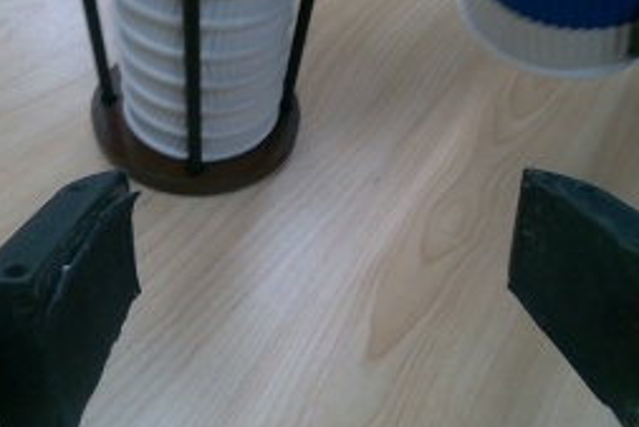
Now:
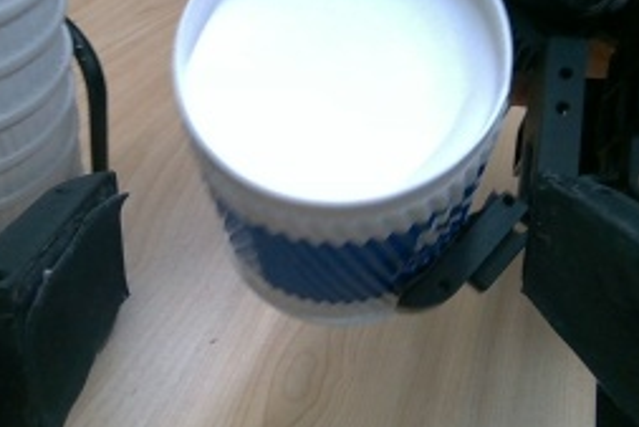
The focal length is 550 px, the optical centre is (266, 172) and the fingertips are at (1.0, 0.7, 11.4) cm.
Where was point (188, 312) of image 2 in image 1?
[357, 151]
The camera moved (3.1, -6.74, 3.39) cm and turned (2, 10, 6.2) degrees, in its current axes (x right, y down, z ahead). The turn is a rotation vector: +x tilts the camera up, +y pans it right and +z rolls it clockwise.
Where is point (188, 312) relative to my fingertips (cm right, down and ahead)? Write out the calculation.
In image 1: (357, 151)
Lens distortion: small
Corrected for the turn = (357, 151) rotated by (-2, -10, -6.2) degrees = (259, 166)
Parallax in y = 166 - 312 = -146 px
Pixels from centre = 166 - 172 = -6 px
Depth = (focal length × move down - pixels from centre × move ahead) / parallax = (550 × (-6.74) - (-6) × 3.39) / (-146) = (-3707 - (-20.34)) / (-146) = -3686.66 / (-146) = 25.3 cm
Right of the camera = (x - centre x) × depth / focal length = (188 - 266) × 25.3 / 550 = -3.6 cm
Down from the camera = (y - centre y) × depth / focal length = (312 - 172) × 25.3 / 550 = 6.4 cm
From the fingertips = (right, down, depth) - fingertips = (-3.6, 6.4, 25.3) - (1.0, 0.7, 11.4) = (-4.6, 5.7, 13.9) cm
Is that point where the fingertips would close? no
